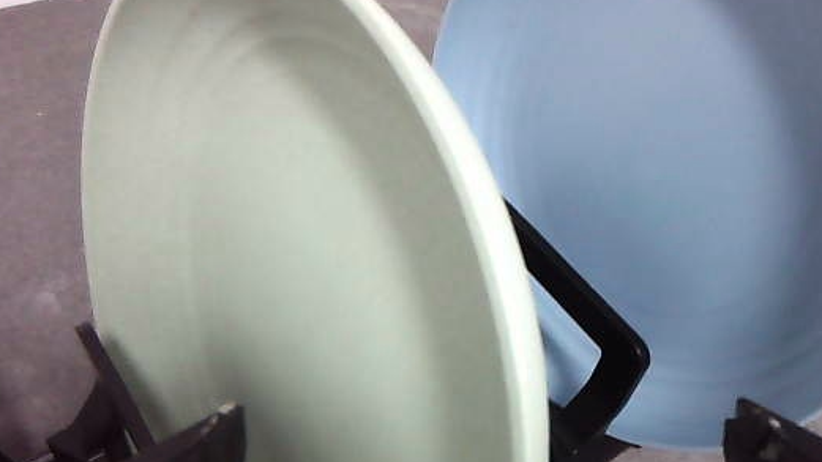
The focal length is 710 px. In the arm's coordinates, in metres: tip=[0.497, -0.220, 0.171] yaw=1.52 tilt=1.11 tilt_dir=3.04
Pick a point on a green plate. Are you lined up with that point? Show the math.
Green plate: pixel (291, 312)
Where the gripper would land, going straight down: (489, 426)
Offset right in the picture ≈ -0.052 m
Offset up in the picture ≈ 0.061 m
Picture right, in the arm's axes = (cos(yaw), sin(yaw)) = (cos(1.52), sin(1.52)) = (0.051, 0.999)
Picture up, in the arm's axes = (-sin(yaw), cos(yaw)) = (-0.999, 0.051)
Move = offset right · picture right + offset up · picture up = -0.052 · (0.051, 0.999) + 0.061 · (-0.999, 0.051) = (-0.064, -0.049) m
Target = tip + move = (0.497, -0.220) + (-0.064, -0.049) = (0.433, -0.269) m
Length of the move = √((-0.064)² + (-0.049)²) = 0.081 m
Lined up (within 0.02 m)? 0.081 ≥ 0.02, so no
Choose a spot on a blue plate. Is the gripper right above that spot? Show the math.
Blue plate: pixel (715, 139)
Where the gripper would land, going straight down: (489, 426)
Offset right in the picture ≈ 0.082 m
Offset up in the picture ≈ 0.136 m
Picture right, in the arm's axes = (cos(yaw), sin(yaw)) = (cos(1.52), sin(1.52)) = (0.051, 0.999)
Picture up, in the arm's axes = (-sin(yaw), cos(yaw)) = (-0.999, 0.051)
Move = offset right · picture right + offset up · picture up = 0.082 · (0.051, 0.999) + 0.136 · (-0.999, 0.051) = (-0.132, 0.089) m
Target = tip + move = (0.497, -0.220) + (-0.132, 0.089) = (0.365, -0.131) m
Length of the move = √((-0.132)² + 0.089²) = 0.159 m
Lined up (within 0.02 m)? 0.159 ≥ 0.02, so no
